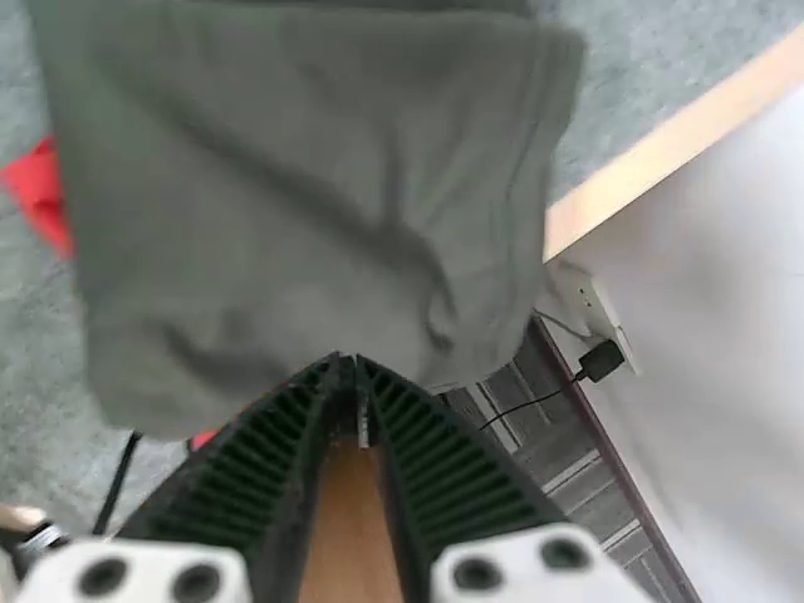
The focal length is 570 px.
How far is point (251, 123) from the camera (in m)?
0.213
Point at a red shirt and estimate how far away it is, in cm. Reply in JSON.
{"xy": [38, 194], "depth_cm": 20.4}
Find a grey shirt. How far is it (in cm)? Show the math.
Location: (314, 189)
Opposite edges: (69, 220), (543, 220)
Size in the image = 543 - 69 = 474 px
True size ≈ 18.7 cm
Distance = focal length · true size / size in the image = 570 · 18.7 / 474 = 22.5 cm
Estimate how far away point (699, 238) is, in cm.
46.9
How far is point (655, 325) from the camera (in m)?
0.615
